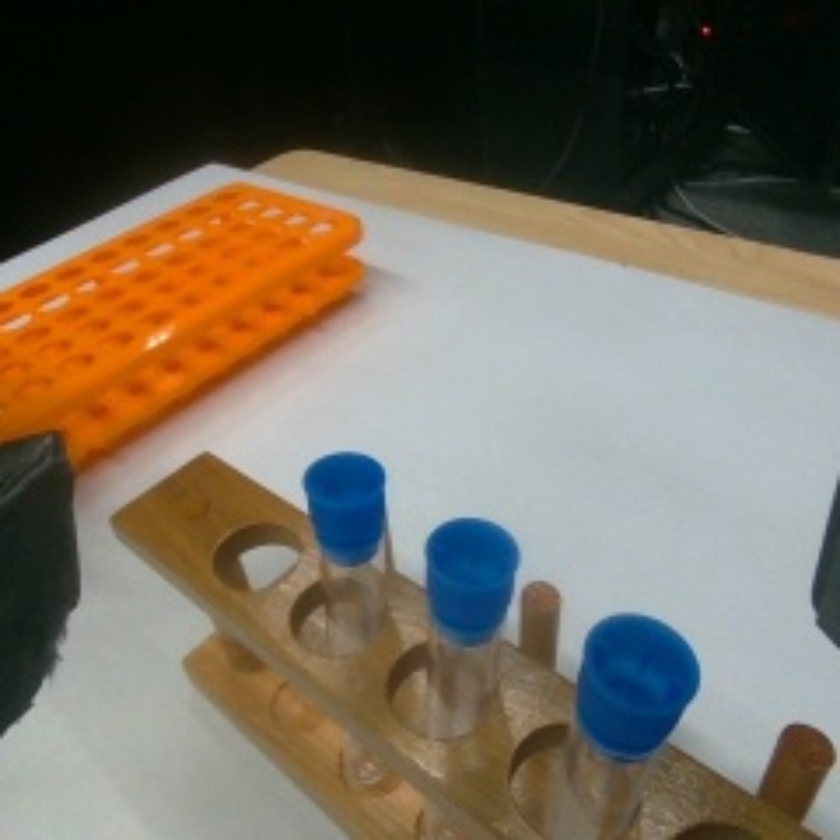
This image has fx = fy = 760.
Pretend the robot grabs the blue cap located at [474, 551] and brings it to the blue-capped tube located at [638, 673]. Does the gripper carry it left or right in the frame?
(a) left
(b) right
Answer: b
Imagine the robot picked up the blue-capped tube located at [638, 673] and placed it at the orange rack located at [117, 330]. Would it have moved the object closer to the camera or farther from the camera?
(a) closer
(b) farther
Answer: b
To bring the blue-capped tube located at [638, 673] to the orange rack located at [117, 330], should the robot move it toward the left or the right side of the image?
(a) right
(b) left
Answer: b
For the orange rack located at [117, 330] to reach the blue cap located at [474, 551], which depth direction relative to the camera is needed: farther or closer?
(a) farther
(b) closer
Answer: b
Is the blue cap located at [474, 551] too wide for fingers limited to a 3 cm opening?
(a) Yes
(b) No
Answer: b
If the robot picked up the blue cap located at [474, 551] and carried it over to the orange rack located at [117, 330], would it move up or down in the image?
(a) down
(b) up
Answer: b
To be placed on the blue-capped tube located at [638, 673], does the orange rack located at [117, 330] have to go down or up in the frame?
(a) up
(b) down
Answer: b
